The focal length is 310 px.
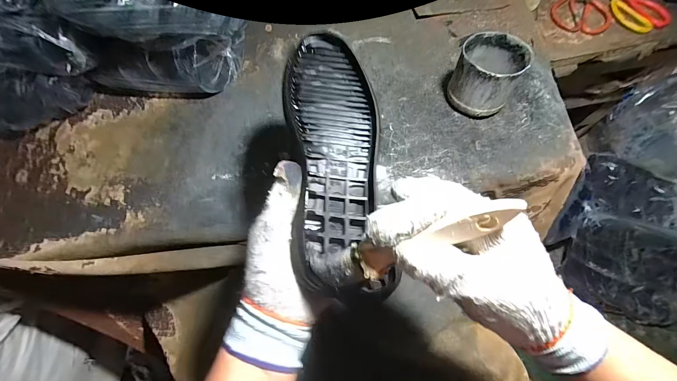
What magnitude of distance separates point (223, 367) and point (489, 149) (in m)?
0.440

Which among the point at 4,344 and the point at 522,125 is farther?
the point at 4,344

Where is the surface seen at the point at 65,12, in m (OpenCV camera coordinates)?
(-0.346, -0.225, 0.389)

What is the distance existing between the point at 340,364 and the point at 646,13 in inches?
35.23

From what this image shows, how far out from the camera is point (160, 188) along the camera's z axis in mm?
465

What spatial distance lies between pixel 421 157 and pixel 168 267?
15.86 inches

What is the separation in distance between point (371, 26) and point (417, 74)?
0.153 m

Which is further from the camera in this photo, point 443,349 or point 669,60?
point 669,60

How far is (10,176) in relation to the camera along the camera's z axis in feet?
1.610

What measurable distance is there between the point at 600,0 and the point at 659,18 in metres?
0.114

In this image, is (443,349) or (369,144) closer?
(369,144)

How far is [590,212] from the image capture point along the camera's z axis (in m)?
0.862

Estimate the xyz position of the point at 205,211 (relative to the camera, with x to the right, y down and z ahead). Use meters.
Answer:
(-0.192, 0.030, 0.443)

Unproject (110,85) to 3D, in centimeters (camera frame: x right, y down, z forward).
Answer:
(-39.3, -18.2, 53.0)

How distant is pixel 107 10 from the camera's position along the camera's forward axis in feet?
1.281

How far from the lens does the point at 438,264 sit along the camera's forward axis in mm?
191

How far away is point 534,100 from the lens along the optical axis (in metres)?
0.500

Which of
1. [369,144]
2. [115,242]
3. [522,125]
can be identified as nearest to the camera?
[369,144]

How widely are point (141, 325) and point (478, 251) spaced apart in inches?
26.06

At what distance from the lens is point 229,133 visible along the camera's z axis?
50.6cm

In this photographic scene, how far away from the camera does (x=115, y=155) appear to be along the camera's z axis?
49.8cm

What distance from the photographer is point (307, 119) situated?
31.4 centimetres

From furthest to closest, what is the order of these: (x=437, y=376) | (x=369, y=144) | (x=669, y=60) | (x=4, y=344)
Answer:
(x=669, y=60) → (x=4, y=344) → (x=437, y=376) → (x=369, y=144)
